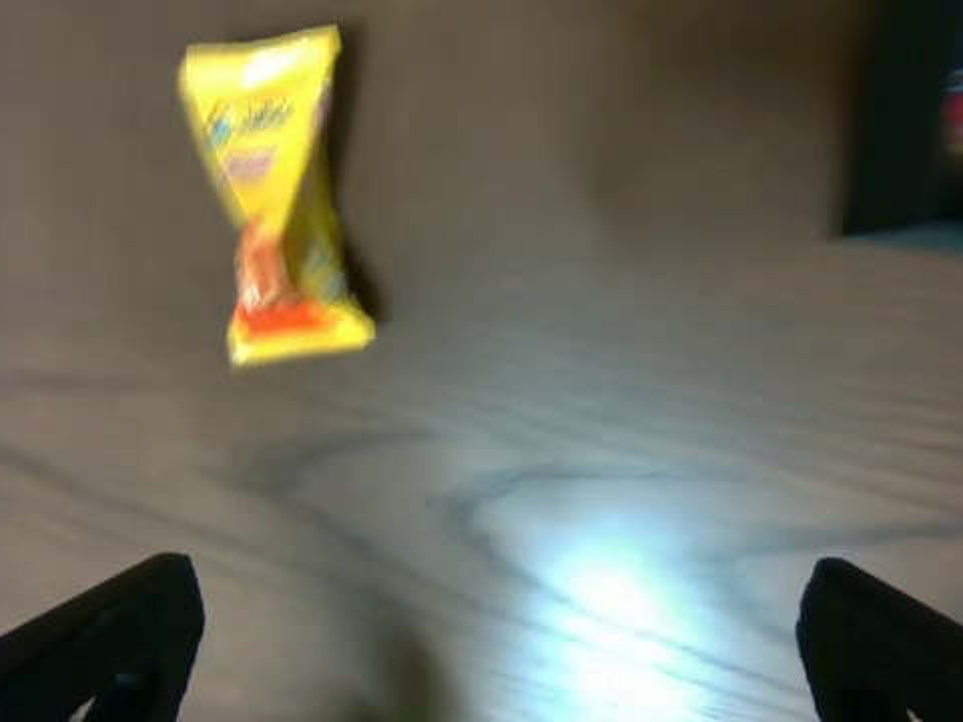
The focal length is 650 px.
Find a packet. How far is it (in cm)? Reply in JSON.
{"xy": [255, 83], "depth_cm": 25.0}
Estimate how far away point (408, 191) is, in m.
0.27
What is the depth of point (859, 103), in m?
0.23
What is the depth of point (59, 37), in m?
0.30
